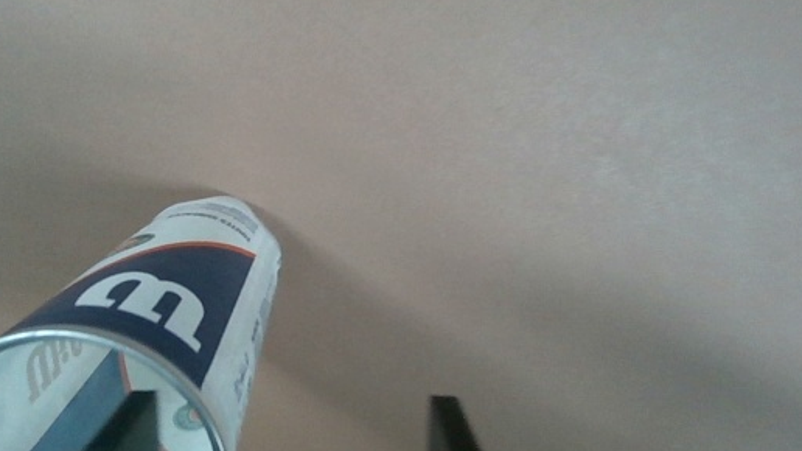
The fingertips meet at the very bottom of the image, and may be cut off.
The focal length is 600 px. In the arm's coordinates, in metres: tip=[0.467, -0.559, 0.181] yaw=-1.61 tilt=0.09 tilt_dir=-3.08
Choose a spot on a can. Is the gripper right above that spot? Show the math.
Can: at (165, 316)
Spot straight below the gripper: (310, 265)
Gap right in the image ~ -0.033 m
Gap up in the image ~ 0.036 m, after correcting for the viewing angle (in raw pixels, the point is below the landing spot)
Image right, in the arm's axes = (cos(yaw), sin(yaw)) = (cos(-1.61), sin(-1.61)) = (-0.039, -0.999)
Image up, in the arm's axes = (-sin(yaw), cos(yaw)) = (0.999, -0.039)
Move = gap right * image right + gap up * image up = -0.033 * (-0.039, -0.999) + 0.036 * (0.999, -0.039) = (0.037, 0.032) m
New position = tip + move = (0.467, -0.559) + (0.037, 0.032) = (0.504, -0.527) m
Distance to move = sqrt(0.037**2 + 0.032**2) = 0.049 m
Lined up (within 0.02 m)? 0.049 >= 0.02, so no
